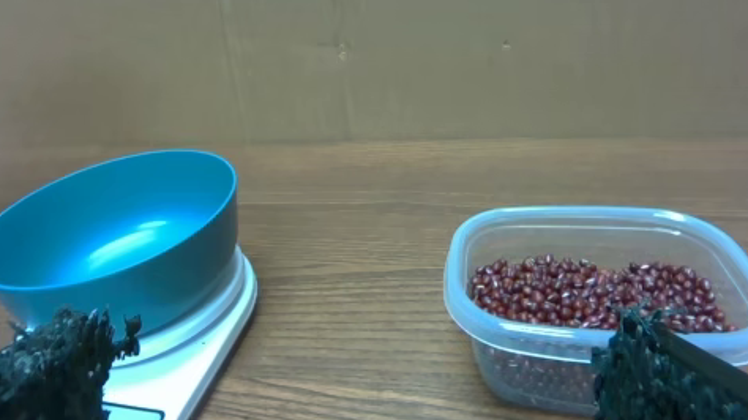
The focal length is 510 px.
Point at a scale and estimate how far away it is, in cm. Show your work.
Location: (158, 384)
Edge pixels: (152, 334), (216, 375)
Apparent size = sqrt((216 - 152)**2 + (375 - 334)**2) = 76 px
True size ~ 4.7 cm
Depth = focal length * true size / apparent size = 510 * 4.7 / 76 = 31.5 cm
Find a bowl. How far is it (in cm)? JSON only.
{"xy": [112, 242], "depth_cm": 40.7}
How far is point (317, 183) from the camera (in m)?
0.560
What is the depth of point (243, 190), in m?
0.569
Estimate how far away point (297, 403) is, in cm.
30.6
